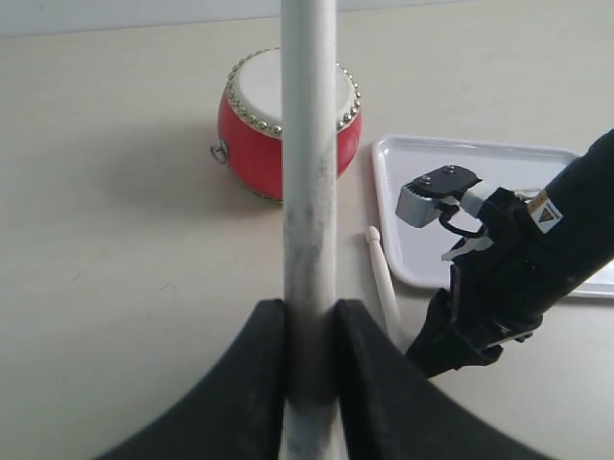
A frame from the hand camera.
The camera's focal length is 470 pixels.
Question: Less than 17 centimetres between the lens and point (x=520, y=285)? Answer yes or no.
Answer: No

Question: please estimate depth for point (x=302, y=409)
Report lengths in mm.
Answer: 105 millimetres

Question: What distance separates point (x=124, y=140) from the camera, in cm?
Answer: 50 centimetres

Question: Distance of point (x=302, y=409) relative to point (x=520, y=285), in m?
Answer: 0.23 metres

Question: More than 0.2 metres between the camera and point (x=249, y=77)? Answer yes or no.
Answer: Yes

